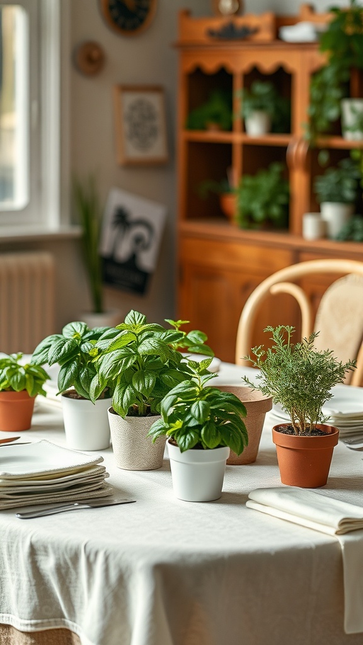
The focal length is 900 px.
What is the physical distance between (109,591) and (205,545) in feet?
0.44

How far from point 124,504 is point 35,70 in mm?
3024

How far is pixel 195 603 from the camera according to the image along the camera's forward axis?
3.64 ft

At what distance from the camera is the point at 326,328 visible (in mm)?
2346

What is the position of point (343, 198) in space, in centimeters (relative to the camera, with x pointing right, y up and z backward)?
(64, 49, -356)

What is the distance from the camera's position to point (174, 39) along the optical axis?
4371 millimetres

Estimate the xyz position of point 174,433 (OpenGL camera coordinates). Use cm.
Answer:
(-1, -16, -129)

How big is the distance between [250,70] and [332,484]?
2.96 m

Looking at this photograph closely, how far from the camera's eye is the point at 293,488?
1312 millimetres

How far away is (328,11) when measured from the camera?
11.3 feet

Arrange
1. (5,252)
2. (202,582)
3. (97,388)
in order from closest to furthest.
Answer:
(202,582) → (97,388) → (5,252)

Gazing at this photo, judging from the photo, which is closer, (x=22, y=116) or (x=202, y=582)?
(x=202, y=582)

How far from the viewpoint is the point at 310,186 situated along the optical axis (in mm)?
3674

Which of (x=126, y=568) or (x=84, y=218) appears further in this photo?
(x=84, y=218)

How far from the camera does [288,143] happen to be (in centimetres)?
373

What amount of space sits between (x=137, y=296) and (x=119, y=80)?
102 cm

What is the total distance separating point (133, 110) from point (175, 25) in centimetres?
48

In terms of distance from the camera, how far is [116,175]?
4254 millimetres

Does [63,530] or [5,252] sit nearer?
[63,530]

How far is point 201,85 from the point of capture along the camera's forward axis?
420 centimetres

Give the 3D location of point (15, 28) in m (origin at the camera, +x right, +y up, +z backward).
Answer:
(-0.71, 1.26, -3.87)

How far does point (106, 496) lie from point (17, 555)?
0.17 m

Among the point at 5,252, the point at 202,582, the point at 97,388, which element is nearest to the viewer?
the point at 202,582
